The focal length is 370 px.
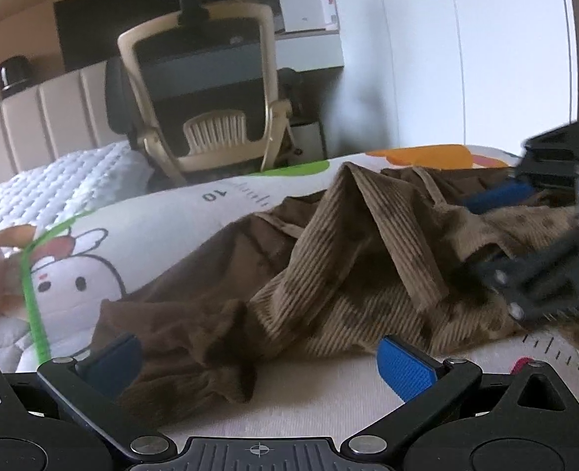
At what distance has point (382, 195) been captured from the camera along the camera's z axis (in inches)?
8.59

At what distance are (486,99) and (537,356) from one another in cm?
88.8

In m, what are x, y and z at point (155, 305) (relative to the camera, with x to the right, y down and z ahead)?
(-0.095, 0.050, 0.251)

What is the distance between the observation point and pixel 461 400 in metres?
0.076

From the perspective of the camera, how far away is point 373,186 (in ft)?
0.724

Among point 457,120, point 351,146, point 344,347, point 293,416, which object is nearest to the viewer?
point 293,416

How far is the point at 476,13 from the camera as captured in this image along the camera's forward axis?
0.755 meters

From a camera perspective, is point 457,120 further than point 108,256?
Yes

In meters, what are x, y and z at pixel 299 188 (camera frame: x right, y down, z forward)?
(0.013, -0.058, 0.461)

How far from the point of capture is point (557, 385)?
6.9 cm

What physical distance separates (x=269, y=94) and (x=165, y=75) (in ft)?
1.099

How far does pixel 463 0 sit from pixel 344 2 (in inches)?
27.50

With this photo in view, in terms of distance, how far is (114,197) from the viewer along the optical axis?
689 mm

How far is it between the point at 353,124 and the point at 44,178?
4.345 feet

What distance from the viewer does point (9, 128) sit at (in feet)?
3.715

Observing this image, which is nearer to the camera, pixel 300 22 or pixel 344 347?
pixel 344 347

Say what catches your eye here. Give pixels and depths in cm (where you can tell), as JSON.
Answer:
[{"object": "brown corduroy garment", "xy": [332, 278], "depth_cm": 22.5}, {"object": "mattress", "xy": [69, 183]}, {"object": "office chair", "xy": [203, 85], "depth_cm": 108.3}, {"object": "cartoon-printed mat", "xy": [157, 238], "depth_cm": 39.6}]

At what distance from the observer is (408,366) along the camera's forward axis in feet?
0.373
